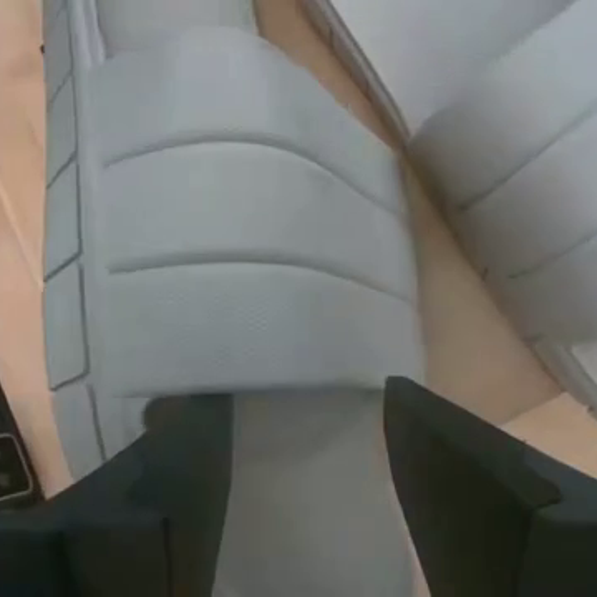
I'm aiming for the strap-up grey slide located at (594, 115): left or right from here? Right.
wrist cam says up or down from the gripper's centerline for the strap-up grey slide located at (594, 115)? Up.
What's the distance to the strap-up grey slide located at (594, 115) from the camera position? 4.8 inches.
